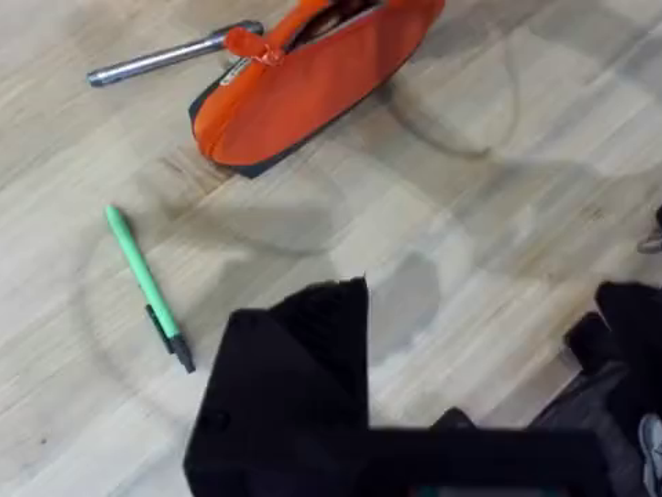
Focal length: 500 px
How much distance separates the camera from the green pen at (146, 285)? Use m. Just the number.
0.407

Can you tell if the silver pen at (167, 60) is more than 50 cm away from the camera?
no

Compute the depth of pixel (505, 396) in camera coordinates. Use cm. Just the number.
47.8

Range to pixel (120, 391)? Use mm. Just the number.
409

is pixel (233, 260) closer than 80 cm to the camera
yes

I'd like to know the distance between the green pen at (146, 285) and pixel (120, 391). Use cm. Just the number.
8.7

